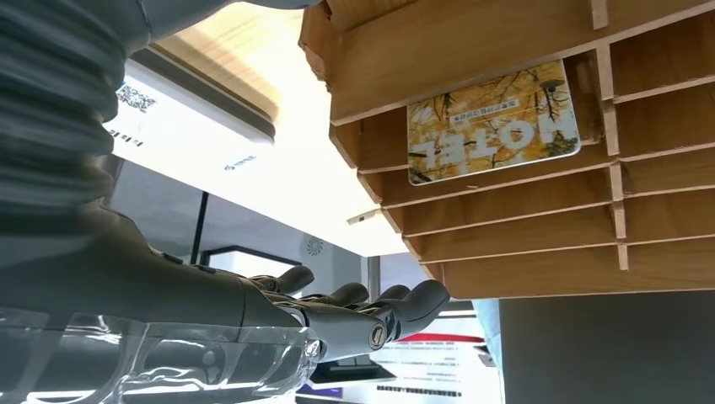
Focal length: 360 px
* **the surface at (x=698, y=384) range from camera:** 187 mm.
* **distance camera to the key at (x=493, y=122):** 122 mm.
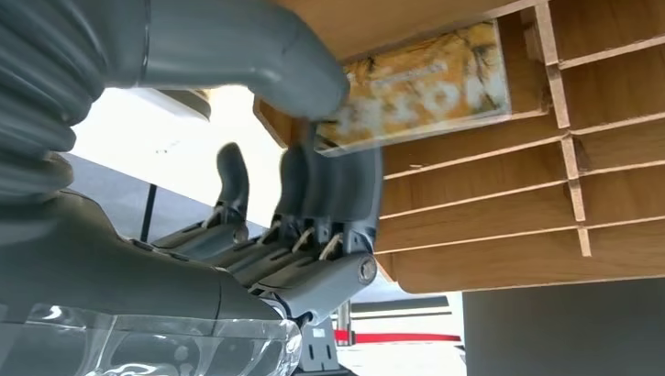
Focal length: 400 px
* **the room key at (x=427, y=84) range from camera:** 117 mm.
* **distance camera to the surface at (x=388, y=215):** 188 mm.
